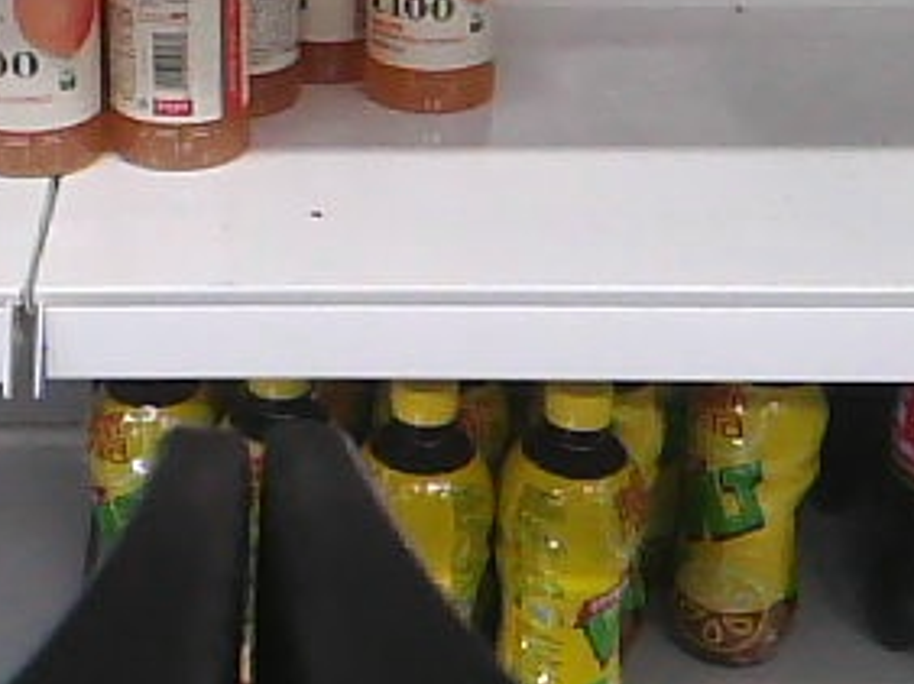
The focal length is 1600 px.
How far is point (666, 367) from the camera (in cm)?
60.8
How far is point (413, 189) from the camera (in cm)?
68.8
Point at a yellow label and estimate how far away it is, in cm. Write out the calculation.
Location: (559, 526)
Endpoints: (504, 590), (627, 593)
Span in pixels = sqrt((627 - 504)^2 + (593 - 590)^2) = 123 px
Actual span ≈ 5.5 cm
Depth = focal length * actual span / span in pixels = 1600 * 5.5 / 123 = 71.5 cm
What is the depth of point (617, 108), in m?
0.774
